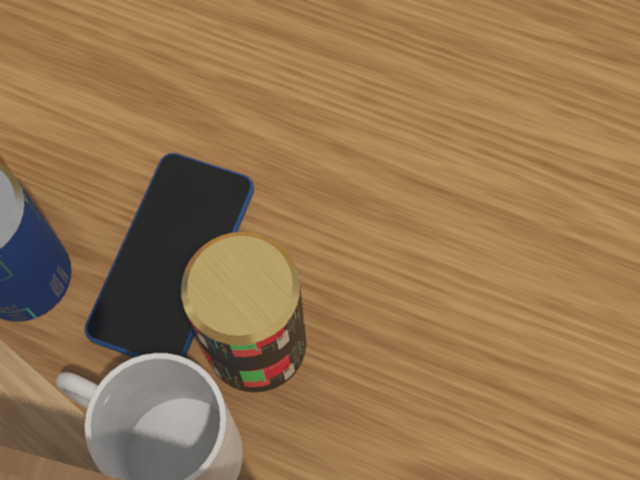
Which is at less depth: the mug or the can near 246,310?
the can

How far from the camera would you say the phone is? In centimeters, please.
70.4 centimetres

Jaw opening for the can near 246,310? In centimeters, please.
6.2 centimetres

